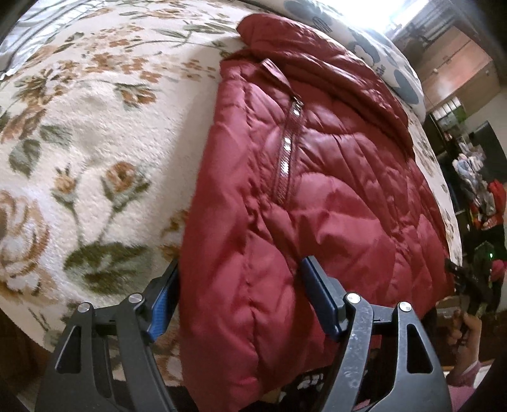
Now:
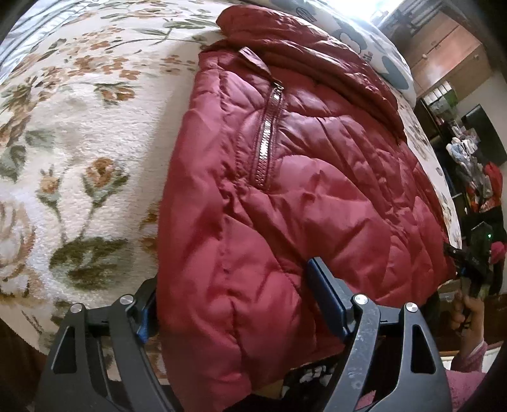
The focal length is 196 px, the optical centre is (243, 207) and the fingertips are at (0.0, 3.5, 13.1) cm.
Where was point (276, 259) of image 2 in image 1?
[291, 274]
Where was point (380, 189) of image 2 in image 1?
[388, 208]
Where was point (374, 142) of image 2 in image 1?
[385, 160]
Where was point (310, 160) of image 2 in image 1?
[326, 179]
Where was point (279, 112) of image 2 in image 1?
[299, 129]
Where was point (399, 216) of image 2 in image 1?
[403, 234]
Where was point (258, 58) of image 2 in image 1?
[279, 71]
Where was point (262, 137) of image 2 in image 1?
[283, 153]
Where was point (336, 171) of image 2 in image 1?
[349, 190]
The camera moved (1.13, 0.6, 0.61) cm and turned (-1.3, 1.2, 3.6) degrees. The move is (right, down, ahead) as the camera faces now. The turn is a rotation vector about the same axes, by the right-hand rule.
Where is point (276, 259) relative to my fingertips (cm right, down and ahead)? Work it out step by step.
Match in image 1: (291, 274)
Lens distortion: too large to triangulate
Depth by eye ~ 10.4 cm
Right of the camera = (x - centre x) * depth / focal length = (276 - 243) * 10.4 / 196 = 1.8 cm
Down from the camera = (y - centre y) * depth / focal length = (259 - 207) * 10.4 / 196 = 2.8 cm
Offset = (right, down, depth) - fingertips = (1.8, 2.8, 10.4) - (0.0, 3.5, 13.1) = (1.8, -0.7, -2.7) cm
Would closing now pinch that exact spot? maybe
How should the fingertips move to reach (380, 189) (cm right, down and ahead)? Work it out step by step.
Match in image 1: (388, 208)
Lens distortion: too large to triangulate
Depth by eye ~ 18.1 cm
Right of the camera ~ 15.5 cm
Down from the camera ~ -2.0 cm
Offset = (right, down, depth) - fingertips = (15.5, -2.0, 18.1) - (0.0, 3.5, 13.1) = (15.5, -5.5, 5.0) cm
Would closing now pinch that exact spot? no
